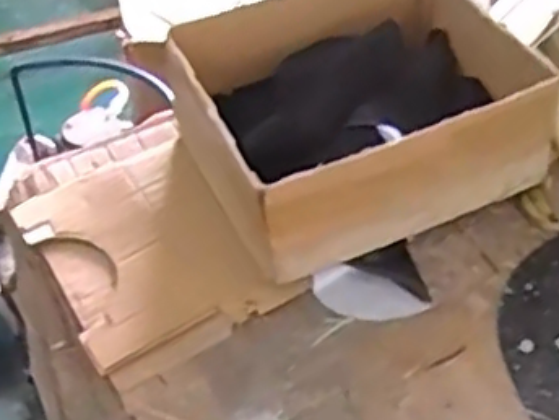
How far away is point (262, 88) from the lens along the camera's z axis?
103.3 cm

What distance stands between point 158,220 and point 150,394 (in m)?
0.198

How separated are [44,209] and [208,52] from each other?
0.797 ft

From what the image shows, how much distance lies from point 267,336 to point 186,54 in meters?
0.310

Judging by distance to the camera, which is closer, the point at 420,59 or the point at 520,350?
the point at 520,350

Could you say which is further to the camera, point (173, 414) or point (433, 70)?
point (433, 70)

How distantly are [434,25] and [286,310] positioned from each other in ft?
1.282

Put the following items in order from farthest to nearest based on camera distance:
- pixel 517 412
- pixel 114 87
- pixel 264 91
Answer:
pixel 114 87, pixel 264 91, pixel 517 412

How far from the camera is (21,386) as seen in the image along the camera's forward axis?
1.831 m

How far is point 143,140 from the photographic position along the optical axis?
42.91 inches

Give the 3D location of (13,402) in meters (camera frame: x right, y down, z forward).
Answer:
(-0.506, 0.367, 1.767)

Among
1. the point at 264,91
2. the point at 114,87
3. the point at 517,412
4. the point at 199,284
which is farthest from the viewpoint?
the point at 114,87

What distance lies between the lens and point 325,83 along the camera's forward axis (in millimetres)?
969

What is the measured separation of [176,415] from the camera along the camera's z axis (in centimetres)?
83.6

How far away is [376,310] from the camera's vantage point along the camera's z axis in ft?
2.915

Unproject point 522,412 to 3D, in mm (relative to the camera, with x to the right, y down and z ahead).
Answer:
(215, 179, 811)

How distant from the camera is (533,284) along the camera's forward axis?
35.51 inches

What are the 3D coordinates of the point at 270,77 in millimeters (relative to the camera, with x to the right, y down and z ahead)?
(-10, -152, 1045)

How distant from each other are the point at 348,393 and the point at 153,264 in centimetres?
24.4

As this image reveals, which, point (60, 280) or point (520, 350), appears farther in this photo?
point (60, 280)

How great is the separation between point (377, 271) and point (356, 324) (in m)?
0.062

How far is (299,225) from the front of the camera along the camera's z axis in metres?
0.831

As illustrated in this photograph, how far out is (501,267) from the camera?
0.920 metres
